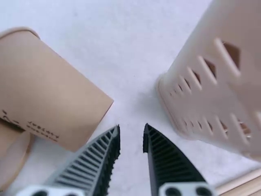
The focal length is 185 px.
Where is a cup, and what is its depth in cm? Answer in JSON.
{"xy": [45, 101], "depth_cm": 12.1}
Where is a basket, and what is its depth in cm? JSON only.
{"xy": [215, 82], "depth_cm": 8.3}
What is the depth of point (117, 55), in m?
0.18
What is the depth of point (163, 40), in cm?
18.2
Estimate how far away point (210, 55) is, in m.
0.08
